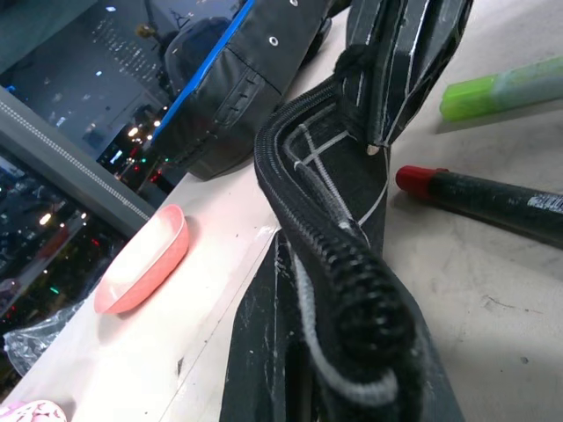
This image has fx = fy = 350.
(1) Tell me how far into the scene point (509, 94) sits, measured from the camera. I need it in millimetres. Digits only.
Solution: 201
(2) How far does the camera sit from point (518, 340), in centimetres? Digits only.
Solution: 12.1
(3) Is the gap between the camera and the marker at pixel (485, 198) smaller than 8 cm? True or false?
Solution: false
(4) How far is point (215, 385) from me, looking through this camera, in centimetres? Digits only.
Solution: 21.8
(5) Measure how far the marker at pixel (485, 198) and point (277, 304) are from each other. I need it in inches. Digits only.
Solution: 5.2
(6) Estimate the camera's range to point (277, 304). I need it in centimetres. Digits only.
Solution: 6.6
